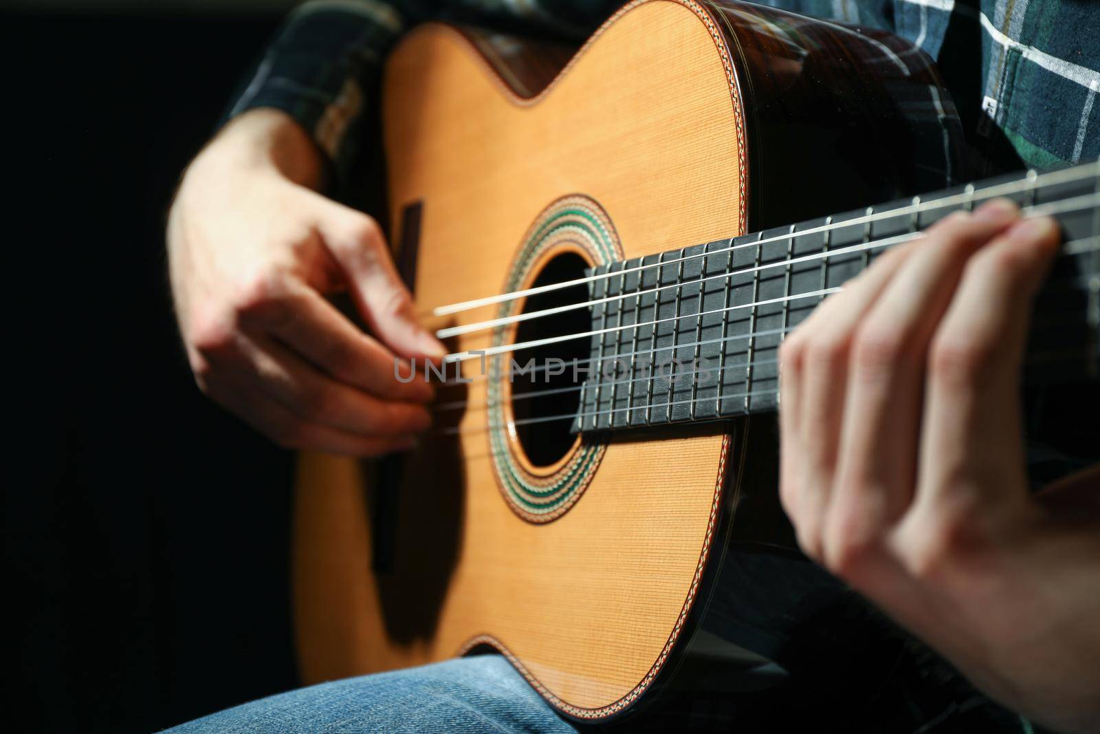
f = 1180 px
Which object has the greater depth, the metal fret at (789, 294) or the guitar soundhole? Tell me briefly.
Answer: The farther one is the guitar soundhole.
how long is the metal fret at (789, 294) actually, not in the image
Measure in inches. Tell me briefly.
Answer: I'd put the metal fret at (789, 294) at 2.0 inches.
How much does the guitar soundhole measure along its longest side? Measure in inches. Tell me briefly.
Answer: Looks like 3.6 inches.
